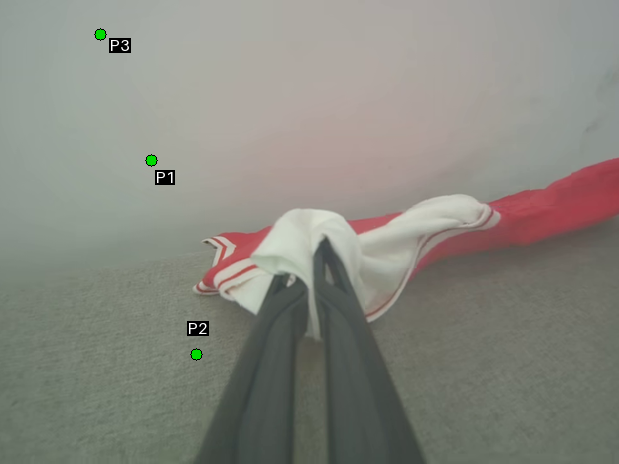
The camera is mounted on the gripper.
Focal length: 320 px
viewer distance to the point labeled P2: 16.9 cm.
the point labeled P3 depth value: 26.1 cm.
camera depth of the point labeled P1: 33.0 cm.
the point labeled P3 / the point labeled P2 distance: 27.7 cm.
